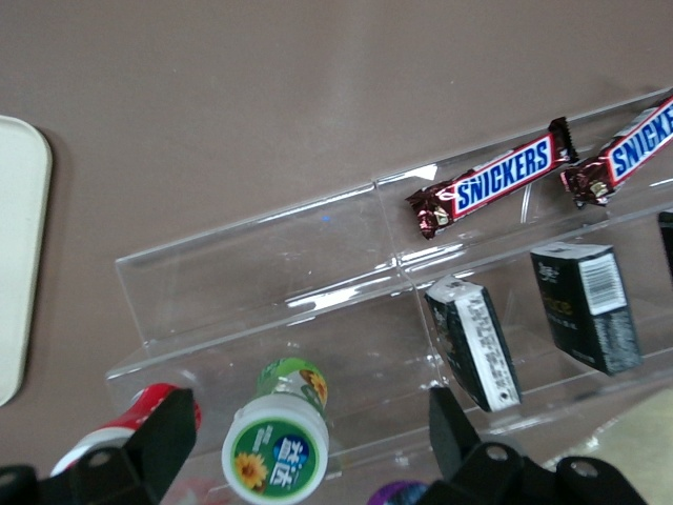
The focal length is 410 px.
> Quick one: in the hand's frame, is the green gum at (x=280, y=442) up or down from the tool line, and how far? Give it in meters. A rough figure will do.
0.05 down
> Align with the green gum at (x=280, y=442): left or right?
left
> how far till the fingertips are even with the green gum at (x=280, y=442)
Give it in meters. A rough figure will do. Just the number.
0.04
